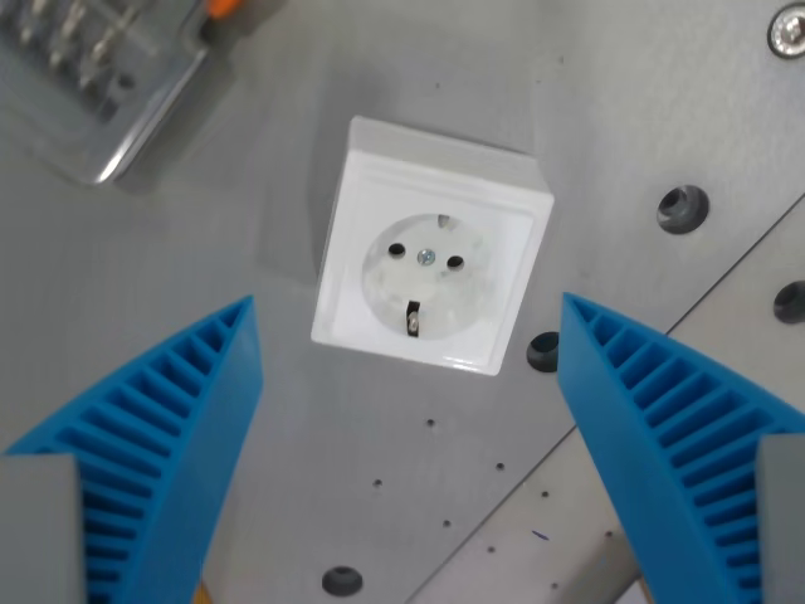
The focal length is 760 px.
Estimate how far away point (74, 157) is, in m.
0.241
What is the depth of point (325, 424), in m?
0.303
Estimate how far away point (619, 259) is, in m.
0.279
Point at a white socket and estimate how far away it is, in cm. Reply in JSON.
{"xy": [440, 220], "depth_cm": 22.3}
